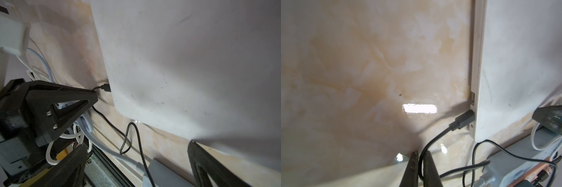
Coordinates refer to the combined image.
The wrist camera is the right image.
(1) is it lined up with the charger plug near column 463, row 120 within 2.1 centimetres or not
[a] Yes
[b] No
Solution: b
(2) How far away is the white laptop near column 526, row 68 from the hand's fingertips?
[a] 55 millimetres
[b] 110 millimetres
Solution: b
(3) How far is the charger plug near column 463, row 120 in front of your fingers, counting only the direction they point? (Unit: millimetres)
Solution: 6 millimetres
